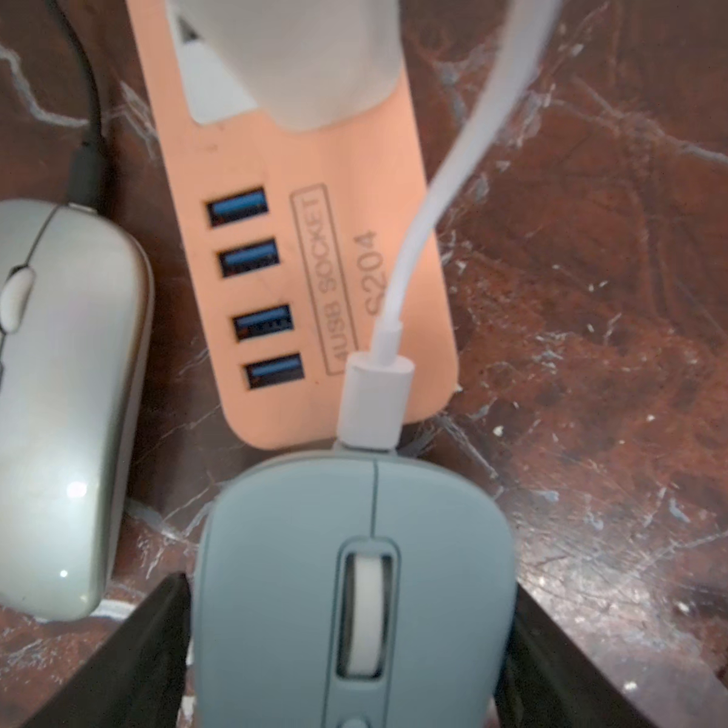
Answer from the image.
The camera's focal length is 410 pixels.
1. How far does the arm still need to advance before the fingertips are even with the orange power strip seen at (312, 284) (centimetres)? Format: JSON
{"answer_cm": 1.6}
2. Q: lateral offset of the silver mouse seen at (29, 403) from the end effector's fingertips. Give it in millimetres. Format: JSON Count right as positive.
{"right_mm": -74}
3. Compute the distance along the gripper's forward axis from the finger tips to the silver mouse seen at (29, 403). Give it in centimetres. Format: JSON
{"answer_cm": 2.1}
